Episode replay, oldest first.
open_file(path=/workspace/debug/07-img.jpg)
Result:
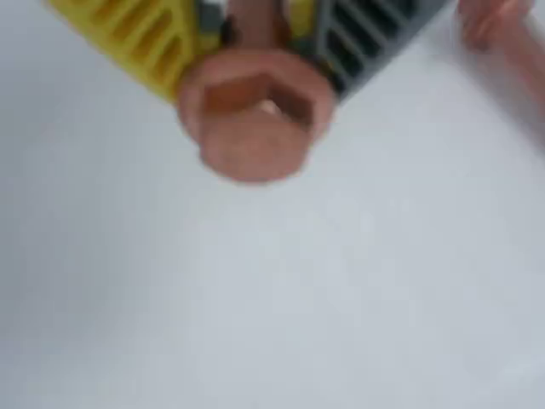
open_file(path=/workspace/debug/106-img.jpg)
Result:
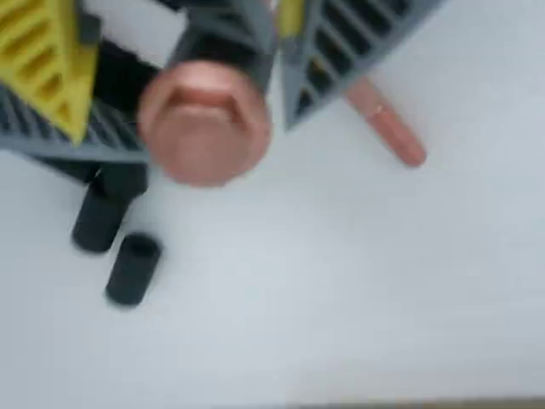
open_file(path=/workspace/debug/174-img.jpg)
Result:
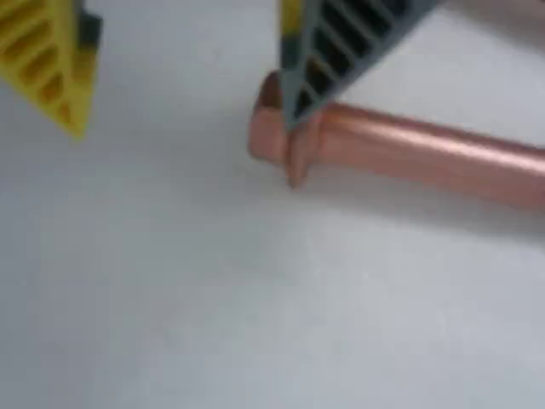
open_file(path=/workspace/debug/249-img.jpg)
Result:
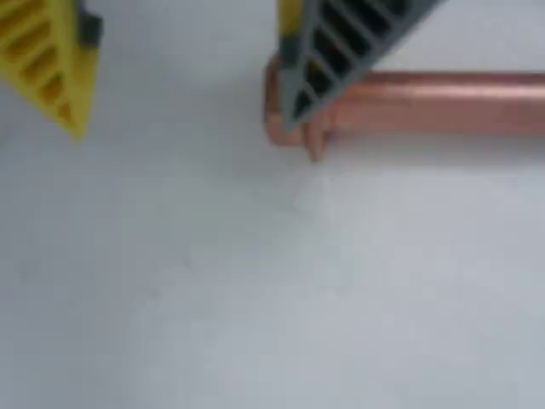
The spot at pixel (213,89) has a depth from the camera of 167mm.
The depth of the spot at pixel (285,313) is 161mm.
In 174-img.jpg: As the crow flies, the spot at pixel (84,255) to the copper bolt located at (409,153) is 134mm.
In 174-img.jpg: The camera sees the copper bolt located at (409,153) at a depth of 134mm.
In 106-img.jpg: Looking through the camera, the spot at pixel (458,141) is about 336mm away.
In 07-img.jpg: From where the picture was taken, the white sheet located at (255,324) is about 236mm away.
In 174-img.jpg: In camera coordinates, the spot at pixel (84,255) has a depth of 160mm.
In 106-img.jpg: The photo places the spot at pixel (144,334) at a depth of 288mm.
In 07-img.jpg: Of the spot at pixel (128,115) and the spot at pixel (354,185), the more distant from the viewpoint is the spot at pixel (354,185).
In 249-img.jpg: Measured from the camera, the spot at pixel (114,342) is 155mm away.
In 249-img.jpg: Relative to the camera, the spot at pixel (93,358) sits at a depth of 154mm.
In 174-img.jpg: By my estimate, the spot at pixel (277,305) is 162mm from the camera.
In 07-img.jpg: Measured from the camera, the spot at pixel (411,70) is 215mm away.
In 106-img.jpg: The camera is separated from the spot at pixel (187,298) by 308mm.
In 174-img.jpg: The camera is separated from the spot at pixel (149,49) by 161mm.
